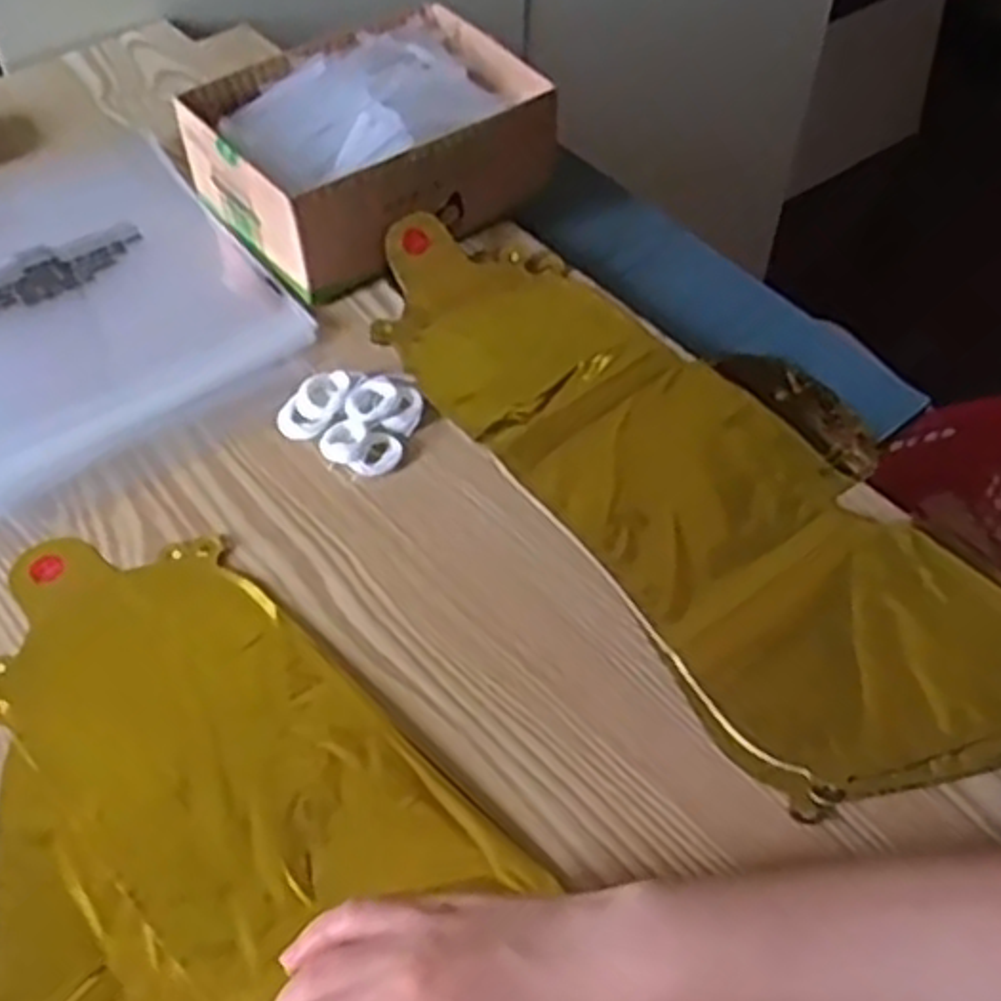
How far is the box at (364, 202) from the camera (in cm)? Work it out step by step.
Edges: (214, 212), (550, 79)
Real size ≈ 20.9 cm
Size in pixels = sqrt((550 - 214)^2 + (212 - 79)^2) = 361 px
Focal length ≈ 1110 px
Distance from the camera = focal length * real size / size in pixels = 1110 * 20.9 / 361 = 64.3 cm
